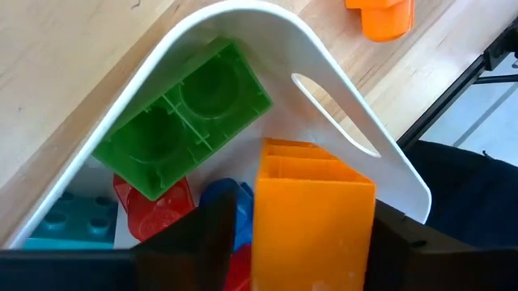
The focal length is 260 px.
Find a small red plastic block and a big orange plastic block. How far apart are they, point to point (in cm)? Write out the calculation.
Small red plastic block: pixel (151, 214), depth ~ 11.0 cm
Big orange plastic block: pixel (316, 196), depth ~ 7.0 cm
Gap in the image plane ~ 6.3 cm
Depth gap = 11.0 - 7.0 = 4.0 cm
Straight-line distance = sqrt(gap in the image plane**2 + depth gap**2) = sqrt(6.3**2 + 4.0**2) = 7.5 cm
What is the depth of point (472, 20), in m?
0.20
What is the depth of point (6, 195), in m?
0.12
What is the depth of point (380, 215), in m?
0.07
